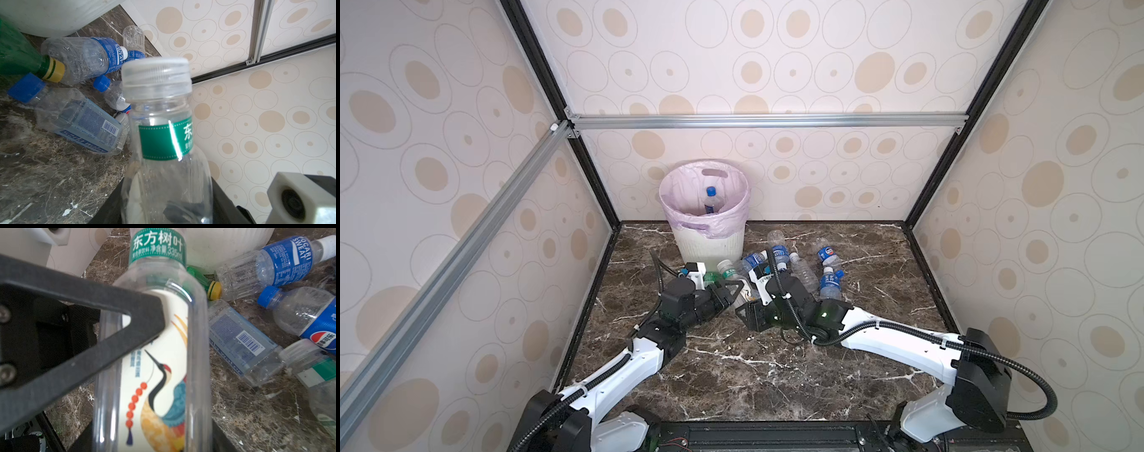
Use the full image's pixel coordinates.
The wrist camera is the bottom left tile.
Getting the TCP in line with the Pepsi bottle at (325, 326) takes 20.7 cm to the right and 1.6 cm up.
Measured along the approach axis, the fingertips are short of the Pepsi bottle at (325, 326) by 9.6 cm.
The sideways and vertical offset from the gripper's axis to the tea bottle at (161, 344) is 0.5 cm to the right and 5.3 cm up.
From the viewpoint of this photo, the tea bottle at (161, 344) is 6.7 cm away.
